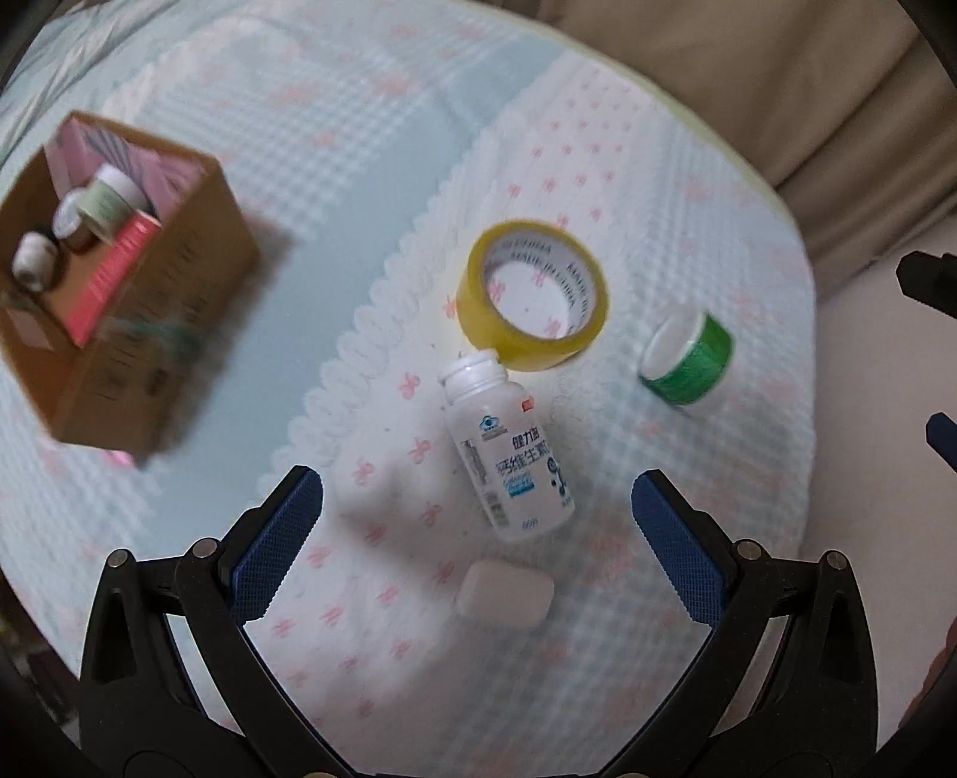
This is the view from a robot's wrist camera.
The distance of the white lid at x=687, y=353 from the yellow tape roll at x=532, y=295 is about 11 centimeters.
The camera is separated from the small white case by 18 centimeters.
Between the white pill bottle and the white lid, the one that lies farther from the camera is the white lid.
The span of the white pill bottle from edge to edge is 4 centimeters.
